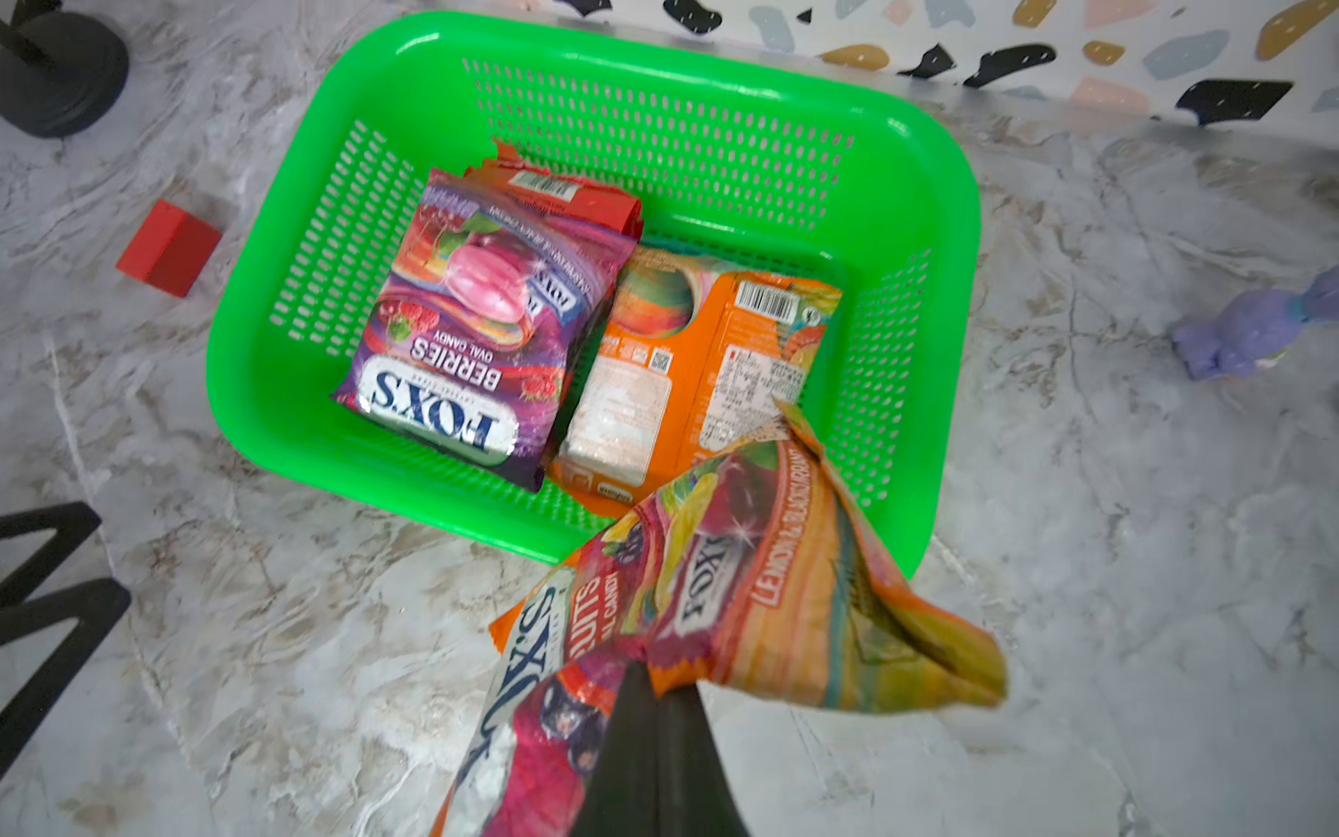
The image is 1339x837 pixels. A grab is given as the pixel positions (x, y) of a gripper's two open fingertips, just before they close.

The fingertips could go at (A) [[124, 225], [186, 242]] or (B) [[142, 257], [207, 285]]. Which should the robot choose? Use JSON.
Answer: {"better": "B", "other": "finger_hits_object"}

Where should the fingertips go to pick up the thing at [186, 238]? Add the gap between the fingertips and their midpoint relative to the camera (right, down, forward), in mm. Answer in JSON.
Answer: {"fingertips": [[157, 306], [202, 206]], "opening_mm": 83, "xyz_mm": [-381, -120, 372]}

